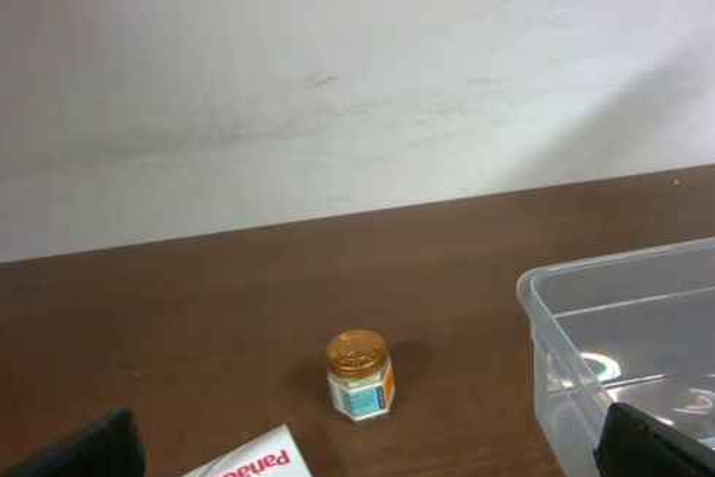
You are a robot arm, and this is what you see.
Quick one: is the jar under 0.056 metres wide?
[a] No [b] Yes
Answer: b
